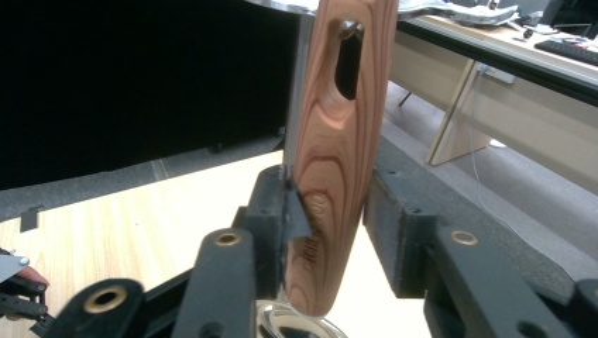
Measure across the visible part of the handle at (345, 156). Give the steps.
True size ≈ 2.3 cm
Opposite edges: (296, 150), (373, 160)
Size in the image = sqrt((373 - 296)^2 + (160 - 150)^2) = 78 px
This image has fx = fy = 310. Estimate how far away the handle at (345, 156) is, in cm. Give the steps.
Depth = focal length * true size / size in the image = 310 * 2.3 / 78 = 9.1 cm
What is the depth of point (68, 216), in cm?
48.9
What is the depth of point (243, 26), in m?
1.093
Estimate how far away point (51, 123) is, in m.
1.067
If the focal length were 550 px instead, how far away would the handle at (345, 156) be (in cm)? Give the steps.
Depth = focal length * true size / size in the image = 550 * 2.3 / 78 = 16.2 cm
